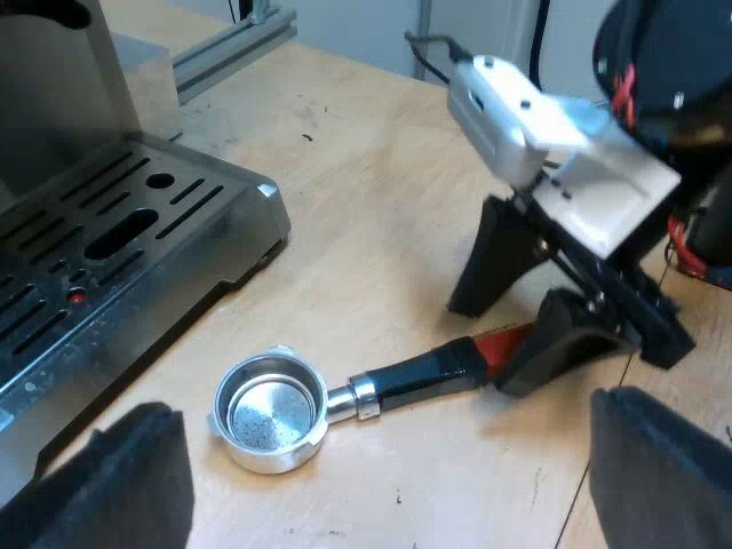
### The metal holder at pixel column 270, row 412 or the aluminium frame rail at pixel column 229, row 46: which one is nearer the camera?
The metal holder

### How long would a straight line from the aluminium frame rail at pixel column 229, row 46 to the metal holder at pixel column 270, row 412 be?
0.463 m

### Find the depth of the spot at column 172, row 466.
0.109 m

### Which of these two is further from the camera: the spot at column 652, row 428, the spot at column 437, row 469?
The spot at column 437, row 469

